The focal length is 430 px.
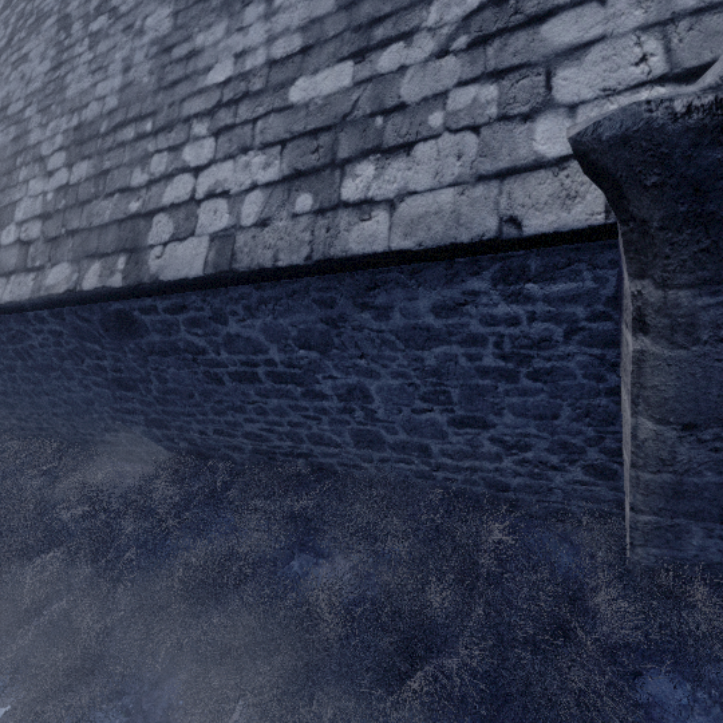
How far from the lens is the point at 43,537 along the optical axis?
17.7 feet

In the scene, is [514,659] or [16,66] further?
[16,66]

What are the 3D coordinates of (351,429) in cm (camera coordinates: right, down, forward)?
(-8, 63, 406)

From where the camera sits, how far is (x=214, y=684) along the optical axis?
363cm

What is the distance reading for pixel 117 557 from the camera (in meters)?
5.03

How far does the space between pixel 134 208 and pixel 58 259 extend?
113 cm

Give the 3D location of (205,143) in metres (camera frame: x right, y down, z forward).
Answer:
(-1.26, -1.78, 3.49)

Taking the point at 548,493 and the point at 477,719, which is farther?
the point at 548,493

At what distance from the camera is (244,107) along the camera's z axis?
332 cm

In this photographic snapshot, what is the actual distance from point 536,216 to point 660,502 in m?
1.93

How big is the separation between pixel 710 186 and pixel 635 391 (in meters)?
1.09

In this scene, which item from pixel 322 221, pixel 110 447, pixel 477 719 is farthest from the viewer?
pixel 110 447

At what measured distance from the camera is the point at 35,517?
592 centimetres

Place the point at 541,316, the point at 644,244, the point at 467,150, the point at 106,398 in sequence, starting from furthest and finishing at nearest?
the point at 106,398
the point at 541,316
the point at 467,150
the point at 644,244

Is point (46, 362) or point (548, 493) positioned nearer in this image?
point (548, 493)

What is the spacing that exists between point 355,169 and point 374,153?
15 centimetres

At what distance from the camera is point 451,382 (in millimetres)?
3201

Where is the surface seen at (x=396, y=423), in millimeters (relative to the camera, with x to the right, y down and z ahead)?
(321, 536, 3755)

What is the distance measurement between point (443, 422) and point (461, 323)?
1.01 meters

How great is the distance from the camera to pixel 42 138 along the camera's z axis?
4951 millimetres

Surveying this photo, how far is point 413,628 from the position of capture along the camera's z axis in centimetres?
331

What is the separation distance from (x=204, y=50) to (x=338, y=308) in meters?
2.67

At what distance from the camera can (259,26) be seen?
339 cm
